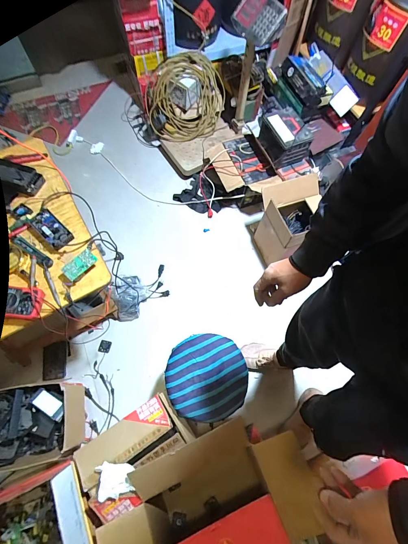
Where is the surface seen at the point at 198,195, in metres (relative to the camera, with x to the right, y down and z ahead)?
(-0.029, -0.437, 1.527)

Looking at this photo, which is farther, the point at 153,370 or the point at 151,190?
the point at 151,190

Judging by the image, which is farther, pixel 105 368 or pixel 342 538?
pixel 105 368

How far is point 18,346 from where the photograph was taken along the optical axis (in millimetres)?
1117

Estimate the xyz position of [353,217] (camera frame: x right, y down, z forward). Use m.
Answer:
(0.232, -0.085, 0.416)

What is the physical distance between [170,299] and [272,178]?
2.601 ft

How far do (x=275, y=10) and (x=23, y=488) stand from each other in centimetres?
185.4

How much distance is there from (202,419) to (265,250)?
33.94 inches

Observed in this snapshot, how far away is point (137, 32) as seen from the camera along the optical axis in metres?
1.243

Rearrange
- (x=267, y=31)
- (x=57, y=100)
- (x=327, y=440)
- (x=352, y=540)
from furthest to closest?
(x=57, y=100) → (x=267, y=31) → (x=327, y=440) → (x=352, y=540)

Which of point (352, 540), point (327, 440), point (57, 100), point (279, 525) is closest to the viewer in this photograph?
point (352, 540)

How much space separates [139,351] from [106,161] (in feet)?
3.619

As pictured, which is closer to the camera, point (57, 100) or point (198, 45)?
point (198, 45)

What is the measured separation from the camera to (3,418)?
3.155ft

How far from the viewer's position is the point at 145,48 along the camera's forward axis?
1.349m

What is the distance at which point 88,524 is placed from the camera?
0.789 m

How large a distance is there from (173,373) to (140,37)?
1.522m

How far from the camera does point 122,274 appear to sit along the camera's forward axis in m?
1.324

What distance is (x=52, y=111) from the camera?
5.209ft

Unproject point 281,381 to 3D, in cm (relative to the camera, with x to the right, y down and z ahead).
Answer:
(36.4, 51.0, 125.3)

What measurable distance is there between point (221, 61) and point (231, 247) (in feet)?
3.509

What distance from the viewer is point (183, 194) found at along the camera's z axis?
152.8 centimetres

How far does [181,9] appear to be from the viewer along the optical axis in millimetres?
1127
